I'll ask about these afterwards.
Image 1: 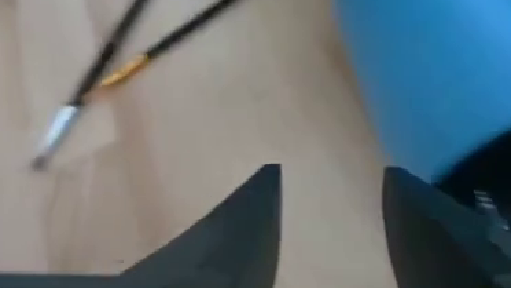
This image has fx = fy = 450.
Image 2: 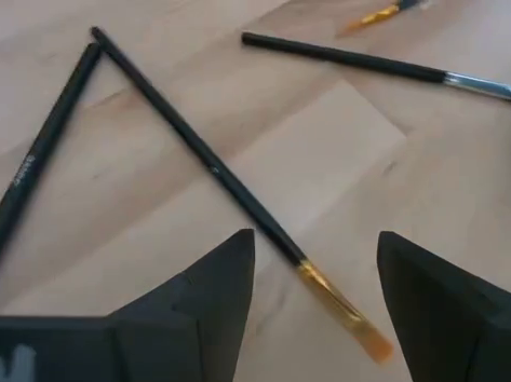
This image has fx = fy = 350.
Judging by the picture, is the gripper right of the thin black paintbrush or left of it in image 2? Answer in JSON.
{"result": "left"}
